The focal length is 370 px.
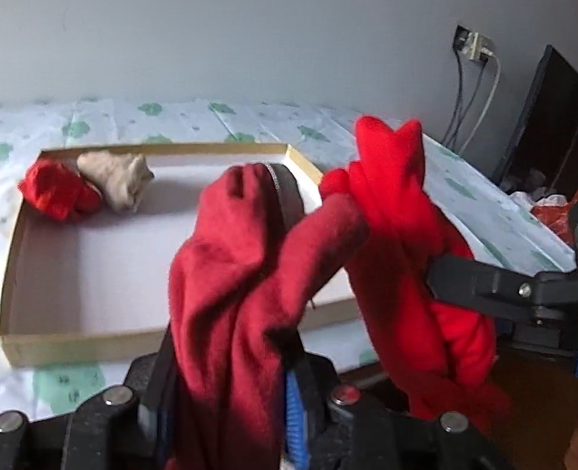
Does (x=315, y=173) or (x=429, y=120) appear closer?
(x=315, y=173)

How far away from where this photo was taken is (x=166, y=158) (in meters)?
0.382

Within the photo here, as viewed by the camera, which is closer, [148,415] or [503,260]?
[148,415]

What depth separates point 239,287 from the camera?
9.8 cm

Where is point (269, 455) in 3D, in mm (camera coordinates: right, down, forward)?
(-3, 60, 87)

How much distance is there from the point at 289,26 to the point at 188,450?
0.698 metres

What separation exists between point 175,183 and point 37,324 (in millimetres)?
213

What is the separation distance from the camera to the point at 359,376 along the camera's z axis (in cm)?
23.4

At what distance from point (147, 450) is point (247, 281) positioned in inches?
2.04

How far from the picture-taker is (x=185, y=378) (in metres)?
0.088

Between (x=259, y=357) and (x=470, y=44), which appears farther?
(x=470, y=44)

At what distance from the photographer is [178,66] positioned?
57.7cm

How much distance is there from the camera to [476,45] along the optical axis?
31.64 inches

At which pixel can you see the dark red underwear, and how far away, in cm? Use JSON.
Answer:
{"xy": [230, 304], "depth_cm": 9.7}

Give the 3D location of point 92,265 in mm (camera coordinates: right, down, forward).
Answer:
(-142, 22, 238)

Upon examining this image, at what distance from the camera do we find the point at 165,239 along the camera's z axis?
0.283 meters

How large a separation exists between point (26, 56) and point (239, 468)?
0.662 meters

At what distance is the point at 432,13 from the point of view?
70.9 centimetres

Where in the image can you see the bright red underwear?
[409,256]
